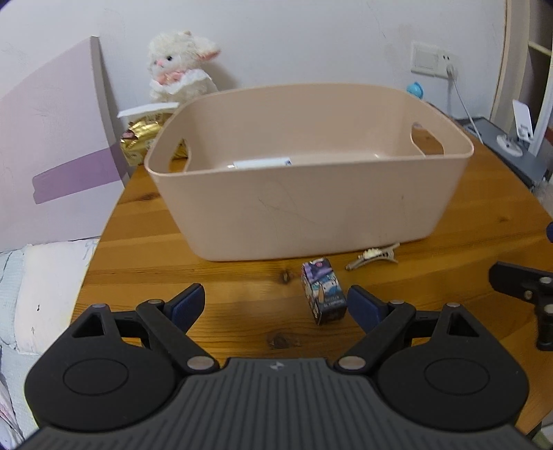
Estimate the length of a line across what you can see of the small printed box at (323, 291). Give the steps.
Actual size: about 5.4 cm
Edges: (312, 260), (334, 320)
Apparent size = sqrt((334 - 312)^2 + (320 - 260)^2) = 64 px
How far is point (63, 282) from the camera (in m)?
0.541
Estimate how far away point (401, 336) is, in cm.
7.6
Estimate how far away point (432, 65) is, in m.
0.502
